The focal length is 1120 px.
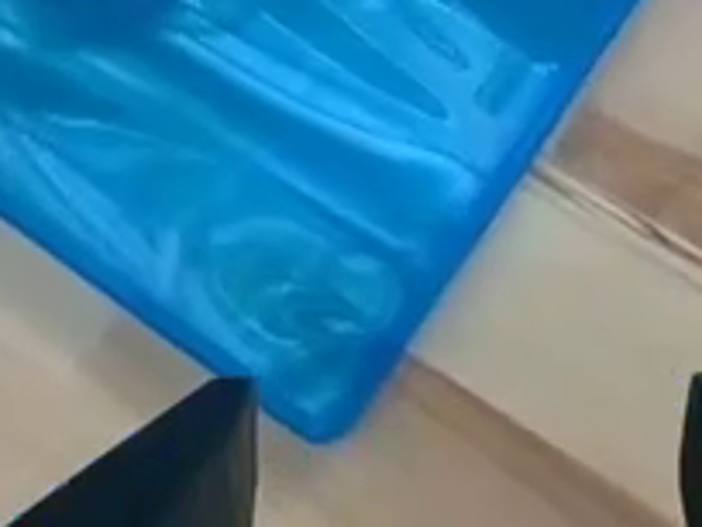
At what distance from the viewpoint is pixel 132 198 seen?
0.217m

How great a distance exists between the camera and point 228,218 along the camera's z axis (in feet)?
0.698

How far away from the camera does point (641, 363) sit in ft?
0.659

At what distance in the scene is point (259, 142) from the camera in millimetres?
212

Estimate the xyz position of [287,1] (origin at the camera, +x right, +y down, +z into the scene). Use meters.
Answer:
(-0.012, -0.050, 0.212)

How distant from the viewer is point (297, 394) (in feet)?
0.685

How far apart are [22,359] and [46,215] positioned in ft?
0.100

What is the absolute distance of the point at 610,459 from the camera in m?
0.202

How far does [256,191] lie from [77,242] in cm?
3.7

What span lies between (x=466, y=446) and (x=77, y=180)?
0.298 ft

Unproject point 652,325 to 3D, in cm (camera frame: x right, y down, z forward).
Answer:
(5.4, 1.1, 20.1)

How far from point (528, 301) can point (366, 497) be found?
1.88 inches

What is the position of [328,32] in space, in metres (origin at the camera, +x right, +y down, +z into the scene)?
(-0.004, -0.044, 0.210)

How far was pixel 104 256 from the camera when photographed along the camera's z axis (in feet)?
0.713

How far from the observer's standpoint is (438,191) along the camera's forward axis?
0.673 feet

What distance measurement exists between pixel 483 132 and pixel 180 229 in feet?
0.198

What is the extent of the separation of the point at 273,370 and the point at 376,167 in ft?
0.139

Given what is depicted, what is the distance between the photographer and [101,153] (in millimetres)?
218
